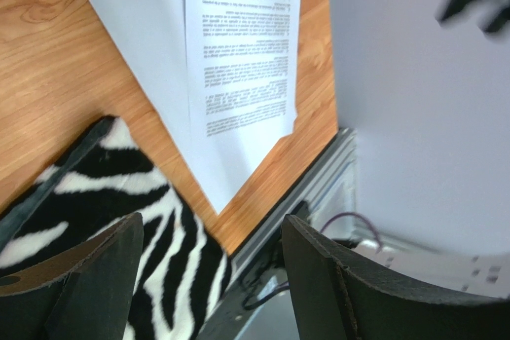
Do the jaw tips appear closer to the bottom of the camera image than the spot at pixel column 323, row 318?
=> no
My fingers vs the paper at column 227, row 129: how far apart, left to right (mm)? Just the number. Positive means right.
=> 16
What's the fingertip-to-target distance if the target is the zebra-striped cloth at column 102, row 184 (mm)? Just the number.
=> 141
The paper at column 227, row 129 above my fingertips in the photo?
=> yes
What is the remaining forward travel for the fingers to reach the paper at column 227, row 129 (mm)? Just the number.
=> 221
